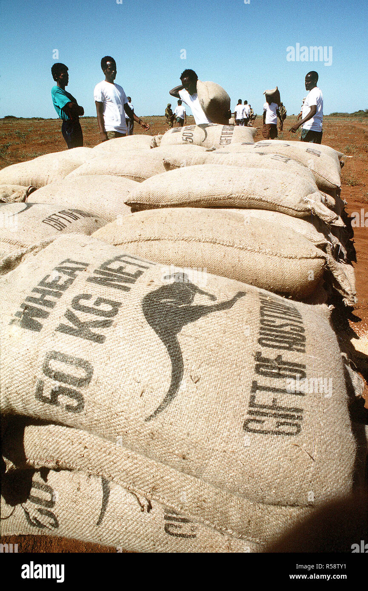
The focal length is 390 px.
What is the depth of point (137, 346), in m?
1.477
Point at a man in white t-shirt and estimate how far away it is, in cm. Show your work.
Position in the image: (112, 104)
Edge pixels: (104, 56), (118, 137)
Size in pixels = √((118 - 104)² + (137 - 56)²) = 82 px
Physical size ≈ 96.3 cm
Depth = focal length · physical size / size in pixels = 390 · 96.3 / 82 = 458.0 cm
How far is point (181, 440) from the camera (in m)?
1.442
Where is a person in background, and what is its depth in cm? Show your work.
Position in the image: (67, 107)
Edge pixels: (56, 63), (76, 147)
Size in pixels = √((76 - 56)² + (147 - 63)²) = 86 px
Physical size ≈ 93.6 cm
Depth = focal length · physical size / size in pixels = 390 · 93.6 / 86 = 424.5 cm
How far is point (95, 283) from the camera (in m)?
1.609
